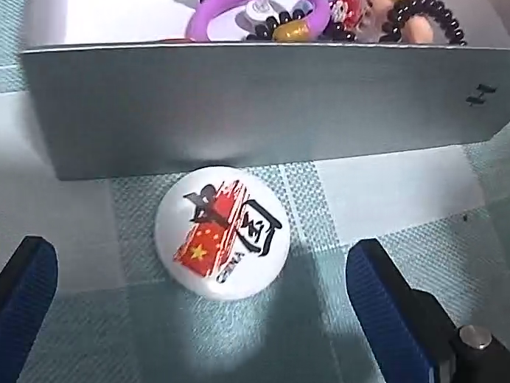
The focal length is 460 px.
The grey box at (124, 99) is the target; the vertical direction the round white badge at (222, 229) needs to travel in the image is up.
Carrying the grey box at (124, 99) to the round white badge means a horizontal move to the right in the frame.
